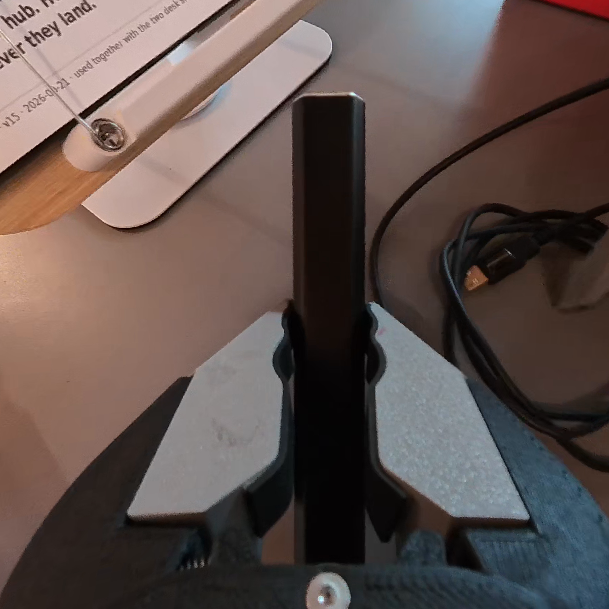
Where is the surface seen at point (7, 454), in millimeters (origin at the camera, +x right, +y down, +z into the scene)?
(-159, 82, 207)

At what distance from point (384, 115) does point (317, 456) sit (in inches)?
9.65

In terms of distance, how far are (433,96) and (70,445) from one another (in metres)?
0.319

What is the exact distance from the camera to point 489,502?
0.198 feet

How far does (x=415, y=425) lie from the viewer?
7.7cm

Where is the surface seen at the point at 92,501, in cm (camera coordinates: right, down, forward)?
(-3.7, 3.5, 6.5)

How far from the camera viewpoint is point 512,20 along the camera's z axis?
29.2 centimetres

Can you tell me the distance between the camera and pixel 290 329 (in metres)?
0.124

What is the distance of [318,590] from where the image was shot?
0.048 meters

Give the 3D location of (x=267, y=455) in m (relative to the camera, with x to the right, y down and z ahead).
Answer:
(-0.007, 0.030, 0.072)

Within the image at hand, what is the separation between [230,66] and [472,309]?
0.168 m

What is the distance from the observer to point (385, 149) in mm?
258

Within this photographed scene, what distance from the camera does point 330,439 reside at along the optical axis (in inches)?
4.52

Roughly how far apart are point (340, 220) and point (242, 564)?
9.7 cm

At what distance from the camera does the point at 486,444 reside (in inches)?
2.81

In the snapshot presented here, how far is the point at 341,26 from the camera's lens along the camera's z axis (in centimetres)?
32.0

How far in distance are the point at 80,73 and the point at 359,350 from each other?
15.3 centimetres

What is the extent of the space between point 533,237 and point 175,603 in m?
0.226
